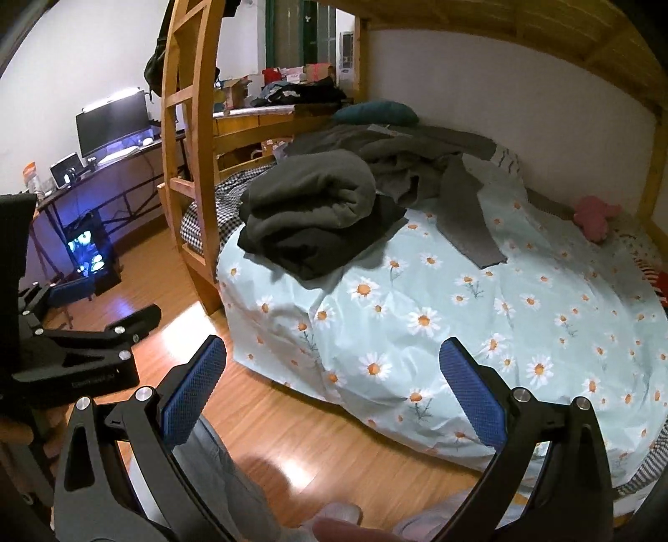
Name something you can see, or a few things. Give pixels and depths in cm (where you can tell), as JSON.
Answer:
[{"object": "pale blue daisy sheet", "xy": [480, 309], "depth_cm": 45.3}, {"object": "folded grey garment", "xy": [311, 198], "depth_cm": 46.8}, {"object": "ladder", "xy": [190, 167]}]

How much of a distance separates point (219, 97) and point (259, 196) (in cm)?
68.3

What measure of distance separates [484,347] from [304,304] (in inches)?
13.82

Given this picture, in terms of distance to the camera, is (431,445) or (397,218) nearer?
(431,445)

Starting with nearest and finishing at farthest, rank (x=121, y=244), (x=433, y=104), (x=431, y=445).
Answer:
(x=431, y=445)
(x=433, y=104)
(x=121, y=244)

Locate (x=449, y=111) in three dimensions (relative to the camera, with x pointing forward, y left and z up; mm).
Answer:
(1148, -653, 913)

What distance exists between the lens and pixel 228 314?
711 millimetres

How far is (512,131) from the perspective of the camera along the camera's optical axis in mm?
985

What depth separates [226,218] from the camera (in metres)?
0.700

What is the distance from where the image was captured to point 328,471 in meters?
0.589

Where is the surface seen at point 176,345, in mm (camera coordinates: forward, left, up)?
(924, 672, -310)

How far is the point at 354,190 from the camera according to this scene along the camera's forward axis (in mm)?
438

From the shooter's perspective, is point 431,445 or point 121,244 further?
point 121,244

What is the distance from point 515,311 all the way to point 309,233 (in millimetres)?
449

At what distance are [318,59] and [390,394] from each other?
7.349ft

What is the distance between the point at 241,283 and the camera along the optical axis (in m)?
0.596

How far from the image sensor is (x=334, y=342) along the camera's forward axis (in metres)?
0.475

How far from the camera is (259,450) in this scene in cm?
63.0
